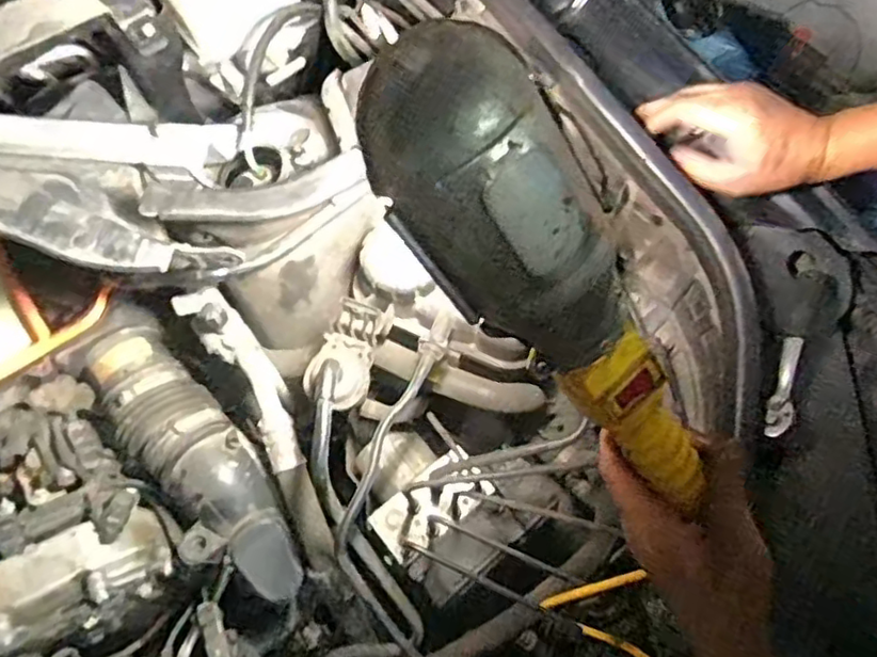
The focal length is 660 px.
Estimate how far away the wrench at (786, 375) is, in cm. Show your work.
Edges: (789, 336), (777, 438)
Real size across the line of sight ≈ 7.6 cm
Apparent size = √((789 - 777)² + (438 - 336)²) = 103 px
Depth = focal length × real size / apparent size = 660 × 7.6 / 103 = 48.7 cm
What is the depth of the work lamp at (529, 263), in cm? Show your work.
Edges: (438, 18), (686, 511)
Real size across the line of sight ≈ 25.5 cm
Apparent size = √((686 - 438)² + (511 - 18)²) = 552 px
Depth = focal length × real size / apparent size = 660 × 25.5 / 552 = 30.5 cm
